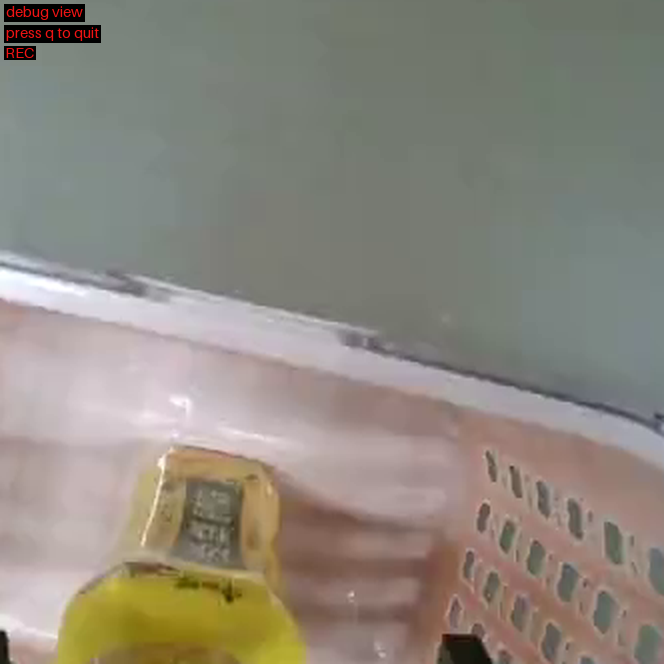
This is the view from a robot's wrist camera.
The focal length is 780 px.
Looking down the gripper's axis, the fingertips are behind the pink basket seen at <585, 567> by 9.6cm.
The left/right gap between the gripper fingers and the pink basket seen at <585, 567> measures 10.9cm right.
